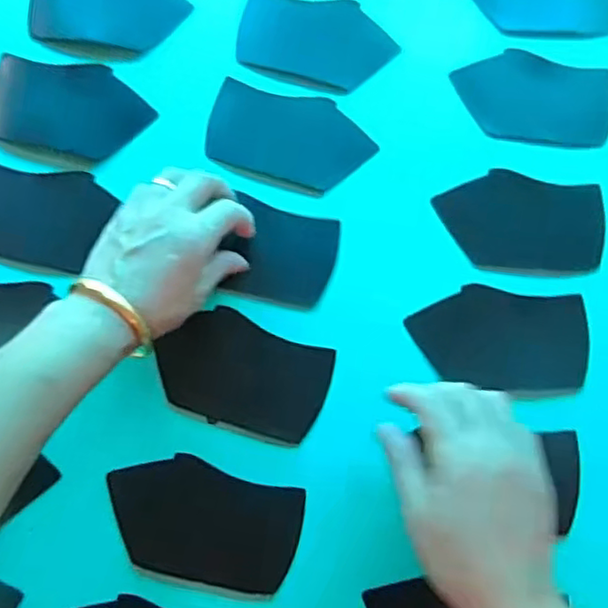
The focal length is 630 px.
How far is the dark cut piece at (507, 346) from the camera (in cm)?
47.1
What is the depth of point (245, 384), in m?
0.453
